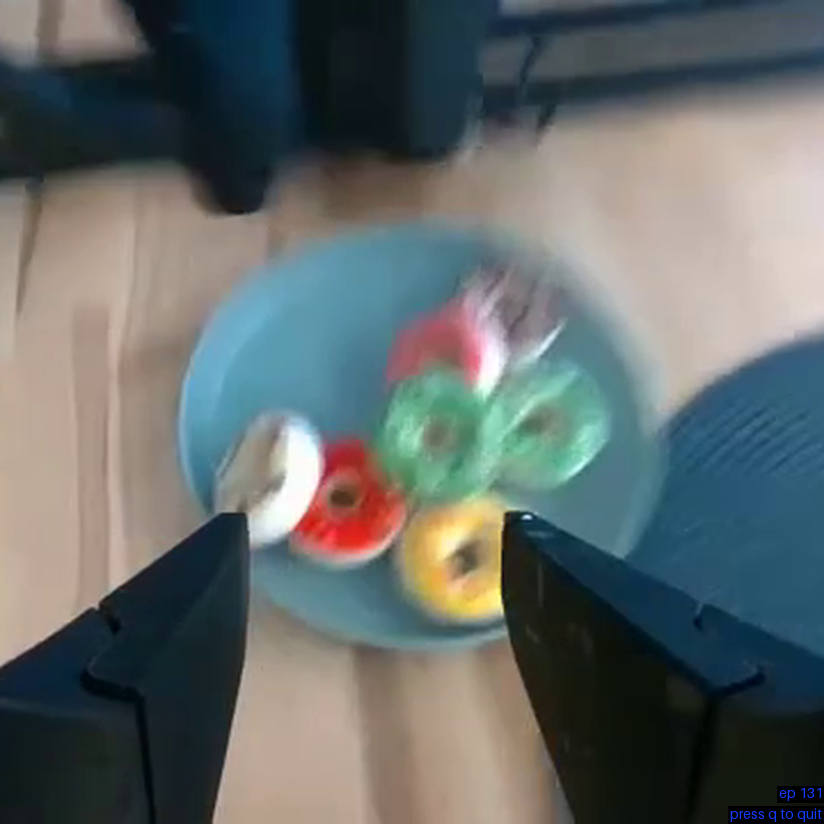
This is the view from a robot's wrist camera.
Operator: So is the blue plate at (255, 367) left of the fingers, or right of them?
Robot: left
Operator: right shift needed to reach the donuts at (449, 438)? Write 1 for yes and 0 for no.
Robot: 1
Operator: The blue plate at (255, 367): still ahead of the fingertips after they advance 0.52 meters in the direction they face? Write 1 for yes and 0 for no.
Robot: 0
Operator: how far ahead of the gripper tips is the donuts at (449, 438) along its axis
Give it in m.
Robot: 0.150
